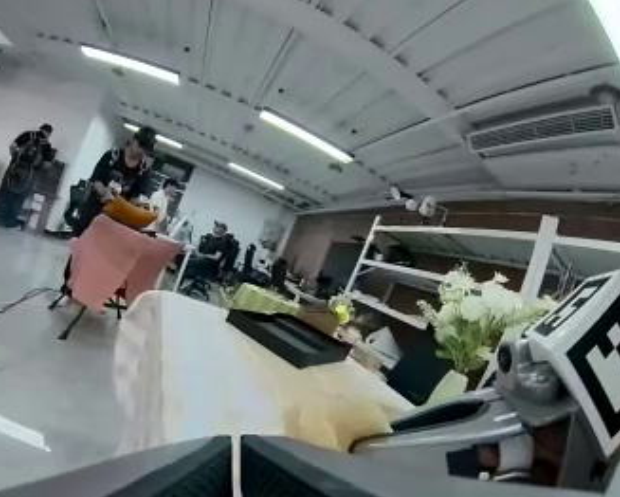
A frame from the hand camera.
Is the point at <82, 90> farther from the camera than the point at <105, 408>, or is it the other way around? point at <82, 90>
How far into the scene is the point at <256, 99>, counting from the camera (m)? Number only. 3.56
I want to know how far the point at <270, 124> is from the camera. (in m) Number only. 4.03
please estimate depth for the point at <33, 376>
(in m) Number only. 0.87
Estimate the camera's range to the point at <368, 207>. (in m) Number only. 4.63
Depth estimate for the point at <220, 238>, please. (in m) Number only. 4.38
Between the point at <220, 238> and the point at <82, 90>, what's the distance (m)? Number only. 3.50
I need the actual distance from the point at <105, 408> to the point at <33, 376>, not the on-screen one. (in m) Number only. 0.41
